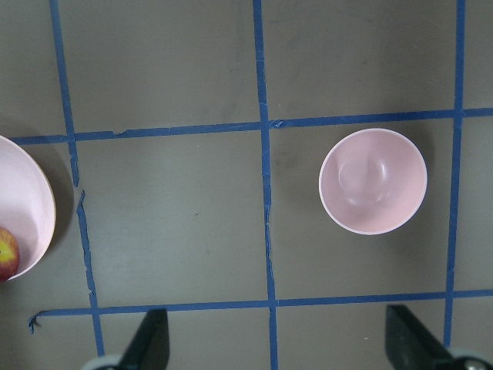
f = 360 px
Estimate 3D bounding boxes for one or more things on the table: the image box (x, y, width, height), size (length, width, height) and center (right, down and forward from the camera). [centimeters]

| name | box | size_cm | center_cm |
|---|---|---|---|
| pink bowl | [319, 129, 109, 105] | [11.9, 11.2, 5.1] | [14.6, -0.5, 42.7] |

